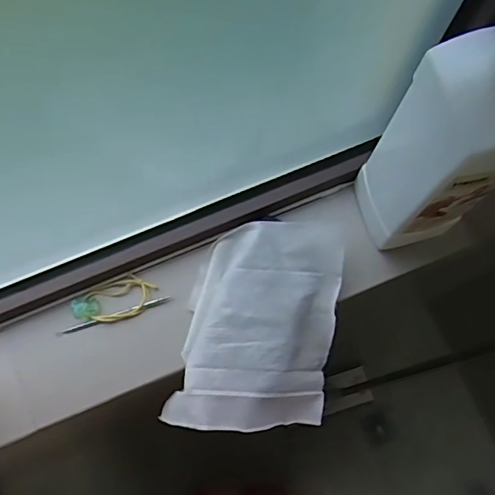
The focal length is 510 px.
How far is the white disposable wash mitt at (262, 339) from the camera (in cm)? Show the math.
Endpoints: (252, 222), (252, 433)
Real size ~ 19.9 cm
Size in the image = 433 - 222 = 211 px
Depth = focal length * real size / size in the image = 510 * 19.9 / 211 = 48.1 cm
